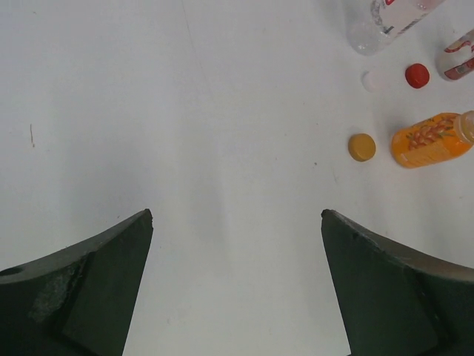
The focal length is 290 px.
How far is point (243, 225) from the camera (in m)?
0.355
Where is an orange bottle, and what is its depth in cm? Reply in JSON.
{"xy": [441, 137], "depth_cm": 36.7}
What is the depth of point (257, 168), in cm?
37.3
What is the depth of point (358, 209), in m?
0.406
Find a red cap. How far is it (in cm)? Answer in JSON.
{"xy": [417, 74], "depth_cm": 47.2}
